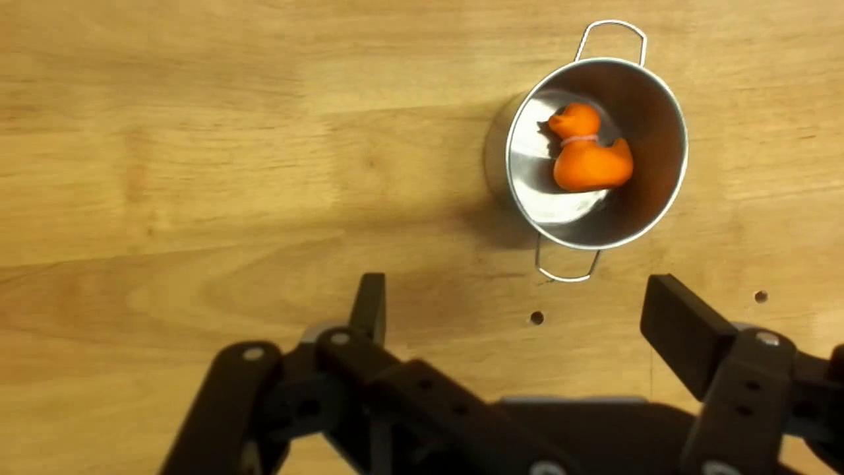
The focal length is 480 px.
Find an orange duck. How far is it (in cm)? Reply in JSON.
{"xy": [593, 167], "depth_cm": 28.7}
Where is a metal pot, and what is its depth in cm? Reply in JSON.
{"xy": [596, 220], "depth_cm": 29.9}
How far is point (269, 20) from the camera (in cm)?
28.1
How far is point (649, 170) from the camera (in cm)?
27.5
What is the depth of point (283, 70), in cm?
28.6
